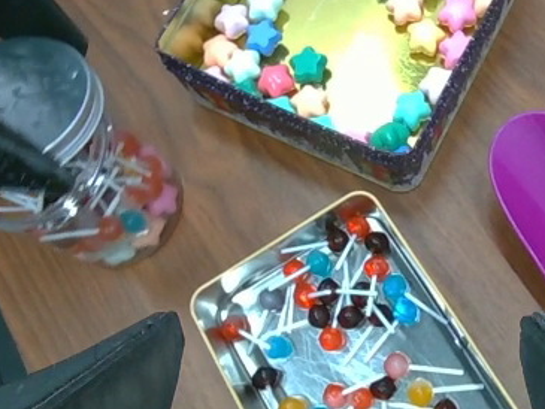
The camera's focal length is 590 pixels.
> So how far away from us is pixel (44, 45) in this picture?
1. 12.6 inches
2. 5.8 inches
1. 12.6 inches
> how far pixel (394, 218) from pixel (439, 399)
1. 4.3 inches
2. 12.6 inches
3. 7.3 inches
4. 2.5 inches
1. 4.3 inches
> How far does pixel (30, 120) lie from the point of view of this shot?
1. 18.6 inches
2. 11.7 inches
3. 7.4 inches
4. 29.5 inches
2. 11.7 inches
